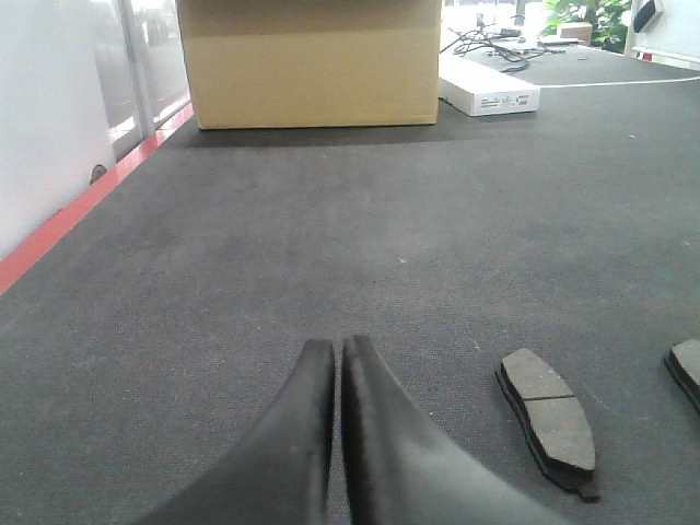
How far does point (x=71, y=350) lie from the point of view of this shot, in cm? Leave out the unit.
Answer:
41.5
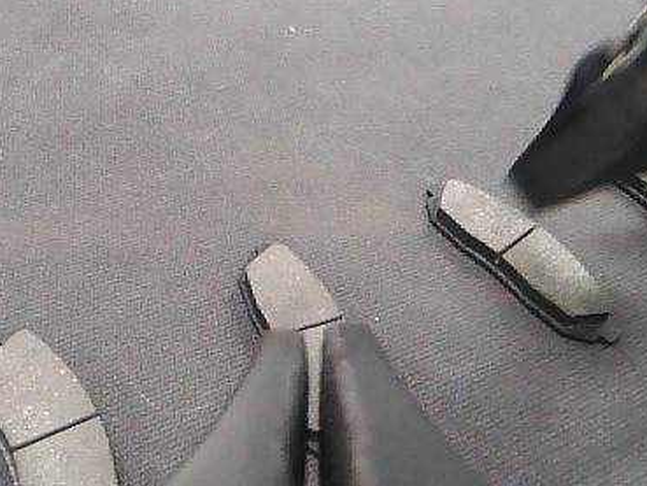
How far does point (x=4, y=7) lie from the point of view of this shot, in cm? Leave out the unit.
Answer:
51.8
